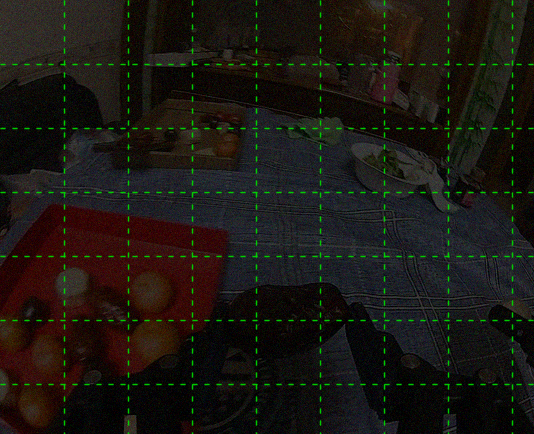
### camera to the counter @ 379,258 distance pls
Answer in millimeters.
~303 millimetres

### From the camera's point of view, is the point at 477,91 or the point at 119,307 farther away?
the point at 477,91

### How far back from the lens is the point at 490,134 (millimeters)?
~780 millimetres

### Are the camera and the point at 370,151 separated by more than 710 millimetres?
no

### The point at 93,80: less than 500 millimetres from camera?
no

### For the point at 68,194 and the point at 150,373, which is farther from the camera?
the point at 68,194

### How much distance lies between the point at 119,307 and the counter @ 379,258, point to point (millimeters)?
~281 millimetres

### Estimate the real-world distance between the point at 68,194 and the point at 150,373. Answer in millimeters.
~365 millimetres

